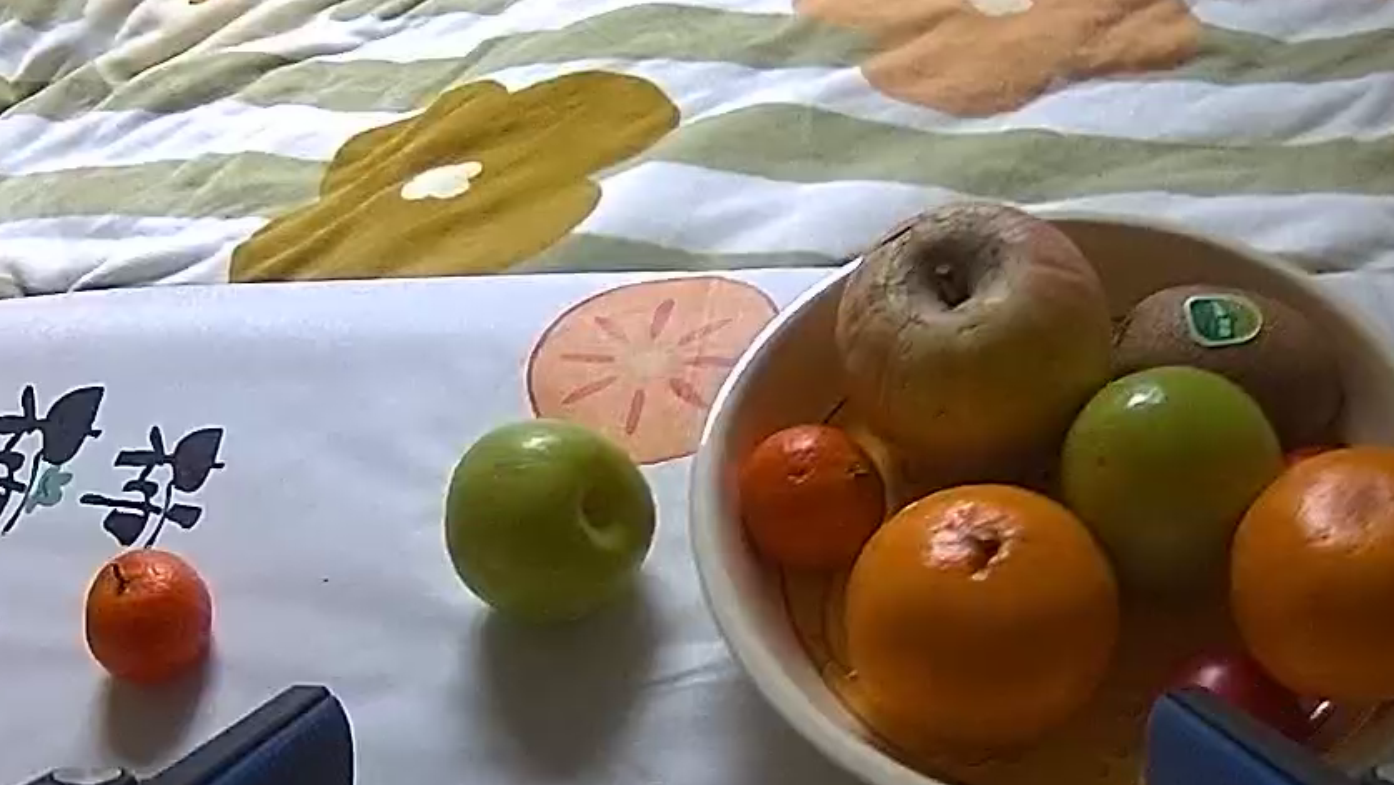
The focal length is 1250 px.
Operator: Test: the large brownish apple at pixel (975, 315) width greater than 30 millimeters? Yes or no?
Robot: Yes
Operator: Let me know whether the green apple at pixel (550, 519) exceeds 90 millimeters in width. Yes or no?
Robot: No
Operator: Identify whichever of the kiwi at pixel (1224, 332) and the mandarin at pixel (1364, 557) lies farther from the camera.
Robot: It's the kiwi.
